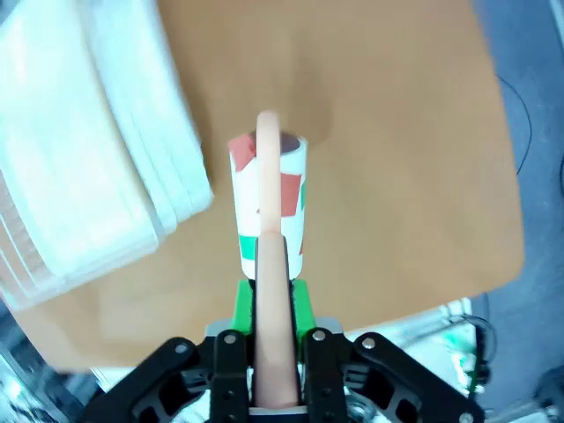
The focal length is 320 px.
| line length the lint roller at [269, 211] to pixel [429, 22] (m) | 0.302 |
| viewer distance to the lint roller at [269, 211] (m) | 0.166 |
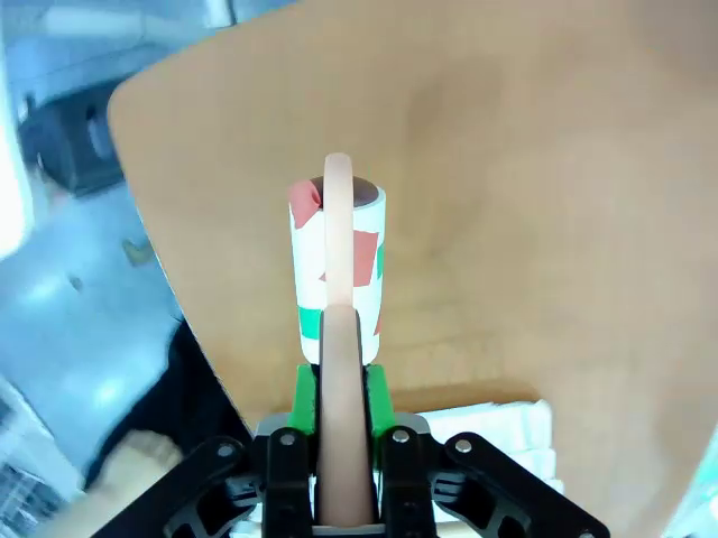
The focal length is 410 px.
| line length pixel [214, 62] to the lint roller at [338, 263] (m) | 0.220 |
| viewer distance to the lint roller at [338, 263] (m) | 0.162 |
